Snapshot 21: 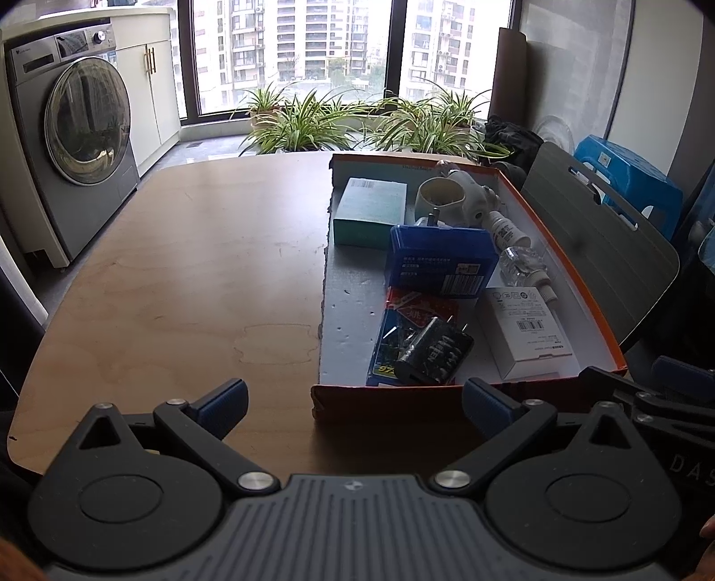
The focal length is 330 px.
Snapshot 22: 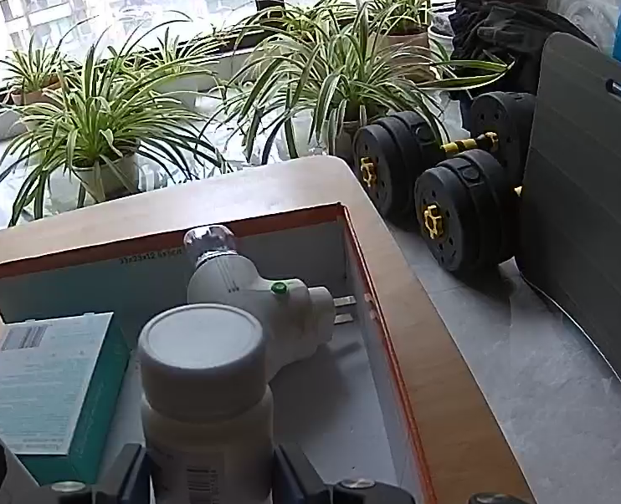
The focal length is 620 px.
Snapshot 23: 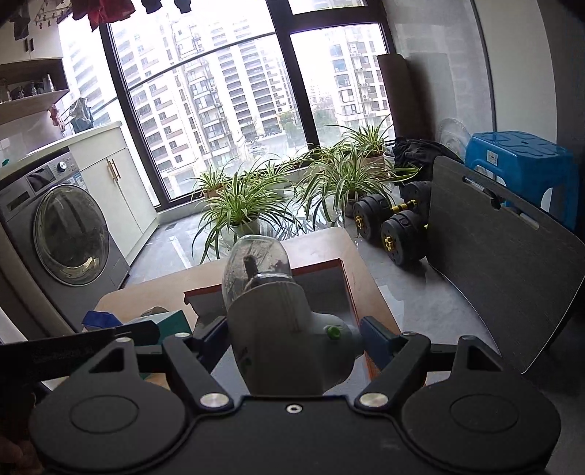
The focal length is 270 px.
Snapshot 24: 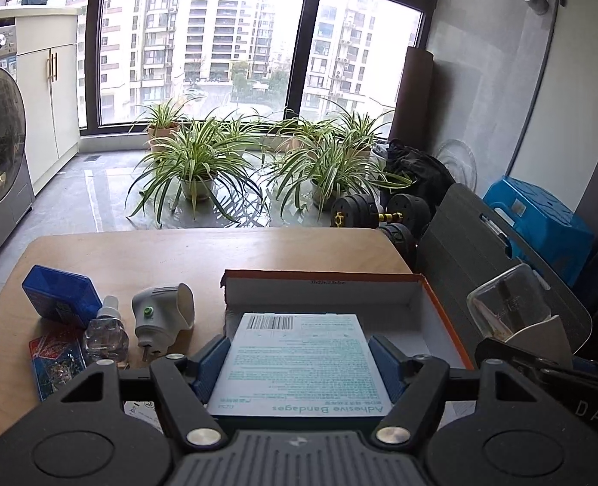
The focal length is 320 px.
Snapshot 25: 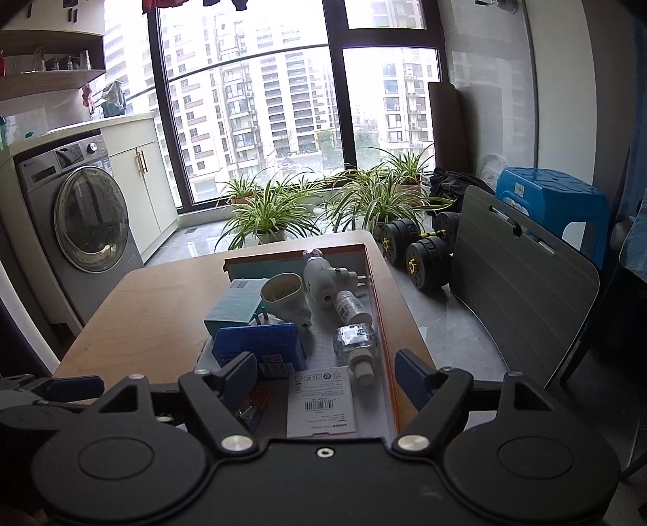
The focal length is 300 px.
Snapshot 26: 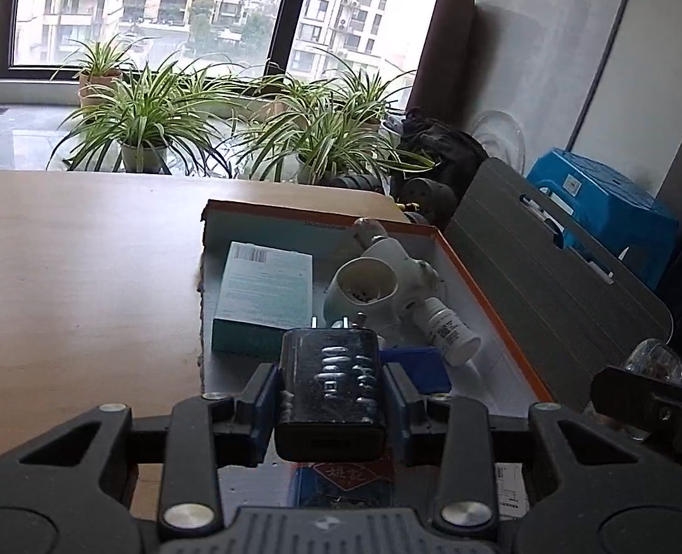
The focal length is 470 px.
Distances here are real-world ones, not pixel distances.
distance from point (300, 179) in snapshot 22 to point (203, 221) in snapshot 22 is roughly 0.087 metres
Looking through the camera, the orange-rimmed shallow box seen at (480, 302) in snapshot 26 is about 0.382 metres away.
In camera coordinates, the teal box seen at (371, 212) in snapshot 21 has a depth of 0.317 metres.
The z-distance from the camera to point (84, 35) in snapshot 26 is 1.495 metres.
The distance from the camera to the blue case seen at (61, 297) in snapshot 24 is 0.240 metres.
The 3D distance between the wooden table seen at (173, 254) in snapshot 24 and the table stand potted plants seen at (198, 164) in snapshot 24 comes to 0.784 metres.
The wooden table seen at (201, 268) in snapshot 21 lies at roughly 0.300 metres from the camera.
